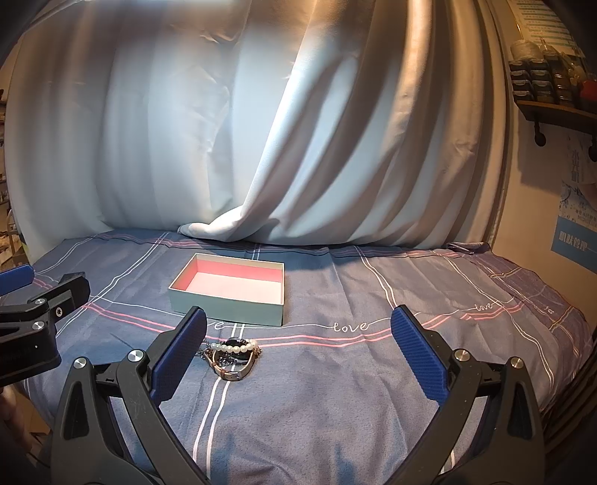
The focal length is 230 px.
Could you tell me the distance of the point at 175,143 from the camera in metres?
0.50

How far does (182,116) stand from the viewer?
1.547 feet

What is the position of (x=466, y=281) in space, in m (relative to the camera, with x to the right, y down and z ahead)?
(0.505, 0.119, 0.540)

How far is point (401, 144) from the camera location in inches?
19.86

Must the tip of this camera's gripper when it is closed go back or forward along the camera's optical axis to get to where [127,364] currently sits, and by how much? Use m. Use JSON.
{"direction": "back", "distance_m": 0.073}

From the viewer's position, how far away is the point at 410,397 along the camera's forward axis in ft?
0.74

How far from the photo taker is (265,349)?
320 millimetres

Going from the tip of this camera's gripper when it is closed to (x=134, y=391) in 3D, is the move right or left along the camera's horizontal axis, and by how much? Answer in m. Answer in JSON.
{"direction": "left", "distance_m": 0.051}

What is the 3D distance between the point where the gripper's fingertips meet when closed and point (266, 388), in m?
0.19

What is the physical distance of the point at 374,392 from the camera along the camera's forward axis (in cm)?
24.1

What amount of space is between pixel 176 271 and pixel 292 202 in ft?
1.05

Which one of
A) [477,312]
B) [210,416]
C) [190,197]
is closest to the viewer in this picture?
[210,416]

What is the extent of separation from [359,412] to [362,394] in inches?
1.20

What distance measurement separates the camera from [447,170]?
0.61 m

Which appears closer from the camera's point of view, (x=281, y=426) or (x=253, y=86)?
(x=281, y=426)

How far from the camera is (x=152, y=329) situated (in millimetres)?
302

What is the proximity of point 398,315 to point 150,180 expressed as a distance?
68.4cm

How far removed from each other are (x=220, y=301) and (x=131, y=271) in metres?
0.30

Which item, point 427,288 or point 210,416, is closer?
point 210,416

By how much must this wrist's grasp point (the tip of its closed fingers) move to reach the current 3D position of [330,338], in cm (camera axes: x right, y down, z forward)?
(5.4, 12.4, 22.4)

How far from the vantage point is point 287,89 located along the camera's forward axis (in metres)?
0.38

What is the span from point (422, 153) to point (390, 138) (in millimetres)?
174

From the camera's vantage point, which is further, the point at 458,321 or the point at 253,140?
the point at 253,140

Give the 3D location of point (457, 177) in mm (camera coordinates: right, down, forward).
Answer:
(551, -218, 627)

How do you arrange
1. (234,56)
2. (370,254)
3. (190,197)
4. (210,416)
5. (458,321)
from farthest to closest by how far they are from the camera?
(370,254)
(190,197)
(234,56)
(458,321)
(210,416)

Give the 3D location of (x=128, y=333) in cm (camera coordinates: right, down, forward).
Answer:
(-27.0, 14.8, 27.5)
